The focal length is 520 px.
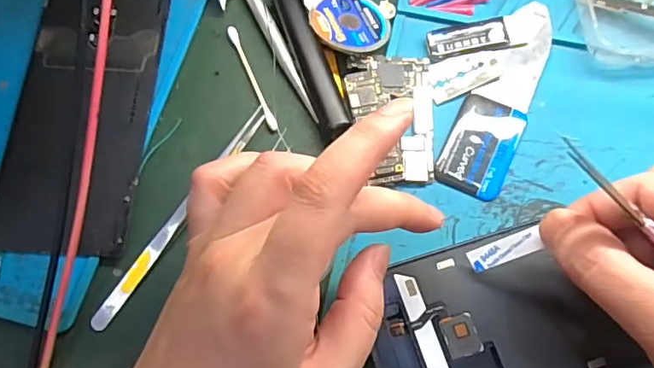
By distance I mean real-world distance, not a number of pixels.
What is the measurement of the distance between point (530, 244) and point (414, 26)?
14.4 cm

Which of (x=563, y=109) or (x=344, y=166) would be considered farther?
(x=563, y=109)

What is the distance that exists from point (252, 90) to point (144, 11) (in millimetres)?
82

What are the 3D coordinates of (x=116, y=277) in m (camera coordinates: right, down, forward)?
(-0.106, 0.047, 0.258)

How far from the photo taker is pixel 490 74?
282 millimetres

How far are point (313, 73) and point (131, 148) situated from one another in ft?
0.346

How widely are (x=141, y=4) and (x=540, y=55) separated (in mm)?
232

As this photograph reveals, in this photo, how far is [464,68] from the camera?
0.288 meters

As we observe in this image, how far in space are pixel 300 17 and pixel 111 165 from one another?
131 mm

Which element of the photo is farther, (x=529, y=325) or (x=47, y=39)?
(x=47, y=39)

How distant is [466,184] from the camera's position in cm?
26.6

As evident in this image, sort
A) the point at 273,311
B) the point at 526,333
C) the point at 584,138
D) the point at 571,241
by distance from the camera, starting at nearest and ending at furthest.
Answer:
the point at 273,311 < the point at 571,241 < the point at 526,333 < the point at 584,138

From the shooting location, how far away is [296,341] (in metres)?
0.170

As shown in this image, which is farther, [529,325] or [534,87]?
[534,87]

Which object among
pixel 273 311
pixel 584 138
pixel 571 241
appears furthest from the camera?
pixel 584 138

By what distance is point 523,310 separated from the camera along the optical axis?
23.8 centimetres

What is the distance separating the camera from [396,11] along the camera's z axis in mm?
301

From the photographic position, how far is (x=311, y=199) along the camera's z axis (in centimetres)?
16.6

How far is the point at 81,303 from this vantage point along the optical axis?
9.90 inches

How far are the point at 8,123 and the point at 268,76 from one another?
14.5 cm

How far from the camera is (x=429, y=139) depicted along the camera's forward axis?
27.3 cm

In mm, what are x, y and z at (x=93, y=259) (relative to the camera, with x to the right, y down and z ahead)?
(-117, 38, 258)

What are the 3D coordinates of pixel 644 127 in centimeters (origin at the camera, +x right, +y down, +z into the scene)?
(16.8, -3.0, 27.6)
